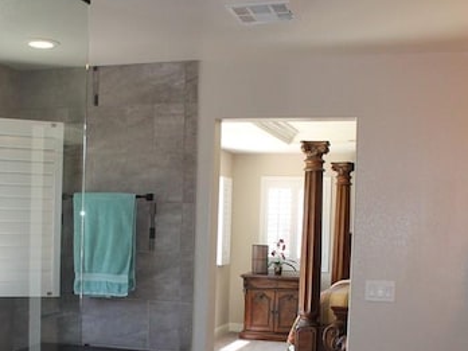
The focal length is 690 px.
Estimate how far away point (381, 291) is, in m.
3.936
